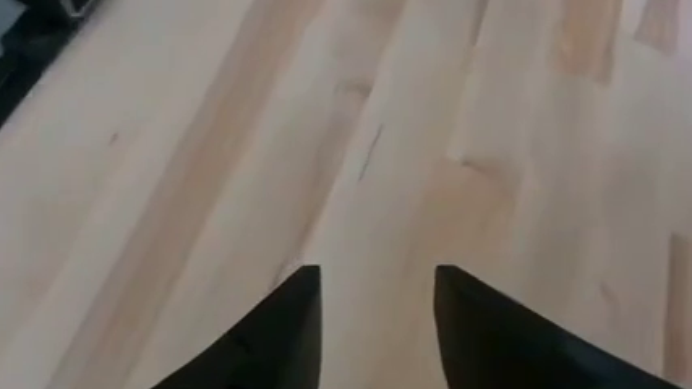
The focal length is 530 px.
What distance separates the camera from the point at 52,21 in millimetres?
245

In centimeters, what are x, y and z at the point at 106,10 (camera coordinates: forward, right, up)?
(26.7, -12.2, 9.4)

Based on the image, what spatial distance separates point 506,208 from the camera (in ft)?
0.904

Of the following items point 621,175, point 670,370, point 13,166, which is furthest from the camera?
point 621,175

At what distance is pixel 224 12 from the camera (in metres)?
0.284

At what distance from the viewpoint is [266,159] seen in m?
0.256

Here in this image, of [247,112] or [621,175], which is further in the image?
[621,175]

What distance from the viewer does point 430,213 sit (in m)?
0.266

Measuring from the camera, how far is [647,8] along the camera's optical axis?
367mm

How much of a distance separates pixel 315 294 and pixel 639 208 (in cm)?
26.4

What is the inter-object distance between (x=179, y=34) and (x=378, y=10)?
114mm

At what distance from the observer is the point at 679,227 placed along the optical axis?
11.60 inches

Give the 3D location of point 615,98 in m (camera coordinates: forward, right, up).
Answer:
(0.324, 0.165, 0.059)

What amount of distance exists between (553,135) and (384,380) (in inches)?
6.61

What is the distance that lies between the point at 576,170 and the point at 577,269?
2.28 inches

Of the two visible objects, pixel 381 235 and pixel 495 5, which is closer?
pixel 381 235

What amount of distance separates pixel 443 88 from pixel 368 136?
0.188 feet

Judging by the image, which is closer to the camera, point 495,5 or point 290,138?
point 290,138

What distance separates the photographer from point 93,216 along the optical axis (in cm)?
23.2

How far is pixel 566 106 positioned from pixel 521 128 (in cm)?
3.8

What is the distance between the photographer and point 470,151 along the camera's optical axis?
0.285 meters

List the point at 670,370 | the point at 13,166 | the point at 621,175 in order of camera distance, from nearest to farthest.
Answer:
1. the point at 13,166
2. the point at 670,370
3. the point at 621,175

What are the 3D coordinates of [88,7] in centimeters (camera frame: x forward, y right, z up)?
(25.0, -12.3, 8.9)
